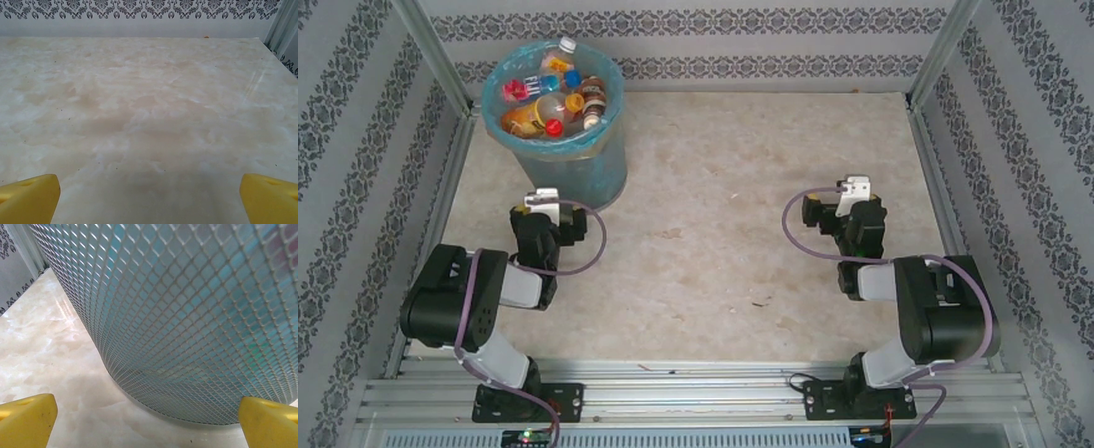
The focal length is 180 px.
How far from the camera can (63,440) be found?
148 millimetres

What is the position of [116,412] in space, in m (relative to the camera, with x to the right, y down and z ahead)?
(-0.026, 0.065, 0.160)

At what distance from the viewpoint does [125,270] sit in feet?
0.212

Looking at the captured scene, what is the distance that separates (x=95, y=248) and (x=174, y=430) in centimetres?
13.8

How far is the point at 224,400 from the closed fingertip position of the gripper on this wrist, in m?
0.042

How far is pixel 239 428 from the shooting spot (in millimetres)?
142

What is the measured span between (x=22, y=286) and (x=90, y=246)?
45.0 centimetres

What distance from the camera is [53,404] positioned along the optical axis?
0.092m

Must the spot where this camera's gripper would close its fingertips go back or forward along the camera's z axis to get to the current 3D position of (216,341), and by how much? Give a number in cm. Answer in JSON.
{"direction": "back", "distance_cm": 2.3}

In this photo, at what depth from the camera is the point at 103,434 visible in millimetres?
148

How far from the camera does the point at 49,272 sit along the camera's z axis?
379mm

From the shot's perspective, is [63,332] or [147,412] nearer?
[147,412]

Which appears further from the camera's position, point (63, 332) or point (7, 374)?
point (63, 332)

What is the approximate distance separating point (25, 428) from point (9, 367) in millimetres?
177

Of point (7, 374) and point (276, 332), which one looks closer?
point (276, 332)

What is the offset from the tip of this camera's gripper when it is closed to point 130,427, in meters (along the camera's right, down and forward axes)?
(-0.013, 0.040, 0.056)

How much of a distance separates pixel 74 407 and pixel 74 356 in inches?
2.44

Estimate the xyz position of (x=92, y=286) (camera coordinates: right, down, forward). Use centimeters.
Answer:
(-2.3, -2.2, 7.9)

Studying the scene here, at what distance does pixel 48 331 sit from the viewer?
0.247 m

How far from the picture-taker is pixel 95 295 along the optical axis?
81mm

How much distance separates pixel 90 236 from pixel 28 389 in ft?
0.598

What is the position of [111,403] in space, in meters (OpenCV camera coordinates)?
(-0.032, 0.060, 0.166)

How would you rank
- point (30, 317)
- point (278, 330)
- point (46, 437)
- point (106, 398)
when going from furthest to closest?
point (30, 317)
point (106, 398)
point (46, 437)
point (278, 330)

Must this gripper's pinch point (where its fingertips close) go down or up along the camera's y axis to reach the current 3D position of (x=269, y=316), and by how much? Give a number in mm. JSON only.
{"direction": "up", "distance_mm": 41}

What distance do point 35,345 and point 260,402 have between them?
244 mm

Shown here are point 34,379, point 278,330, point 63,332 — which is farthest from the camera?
point 63,332

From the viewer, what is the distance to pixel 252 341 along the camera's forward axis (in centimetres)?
6.9
